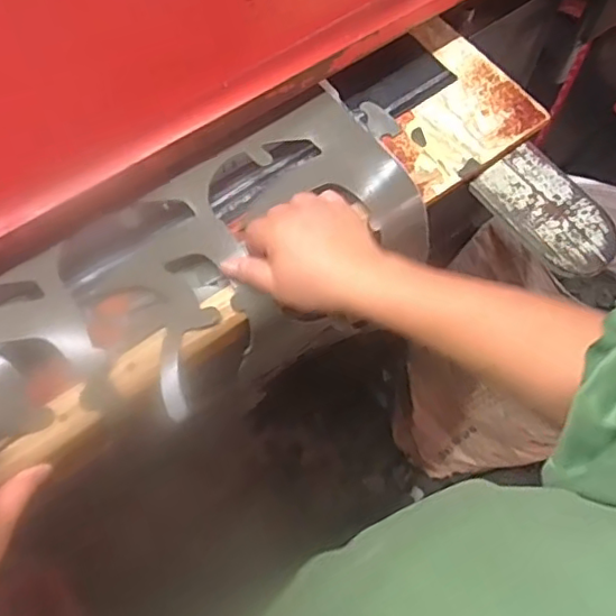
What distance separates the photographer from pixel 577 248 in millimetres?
601

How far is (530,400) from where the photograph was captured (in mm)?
432

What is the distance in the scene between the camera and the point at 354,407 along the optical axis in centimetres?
151.7

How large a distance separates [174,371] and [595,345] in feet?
1.00

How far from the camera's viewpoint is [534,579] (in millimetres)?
286

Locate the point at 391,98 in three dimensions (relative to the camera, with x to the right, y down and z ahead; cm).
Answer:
(8.9, -22.1, 63.7)

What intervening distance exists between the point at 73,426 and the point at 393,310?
244 mm

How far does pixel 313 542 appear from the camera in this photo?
1.60 meters

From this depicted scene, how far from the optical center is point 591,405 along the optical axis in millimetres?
377

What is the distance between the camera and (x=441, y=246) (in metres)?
1.24

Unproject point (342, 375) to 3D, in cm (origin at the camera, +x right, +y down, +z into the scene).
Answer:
(8.9, 13.1, 151.0)

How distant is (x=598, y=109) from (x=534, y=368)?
5.232 ft

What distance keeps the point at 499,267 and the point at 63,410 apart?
0.80 metres

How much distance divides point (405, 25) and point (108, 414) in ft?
1.44

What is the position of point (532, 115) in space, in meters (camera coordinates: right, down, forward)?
(0.241, -0.206, 0.637)

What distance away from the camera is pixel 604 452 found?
0.39 meters

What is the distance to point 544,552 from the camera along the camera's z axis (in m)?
0.30
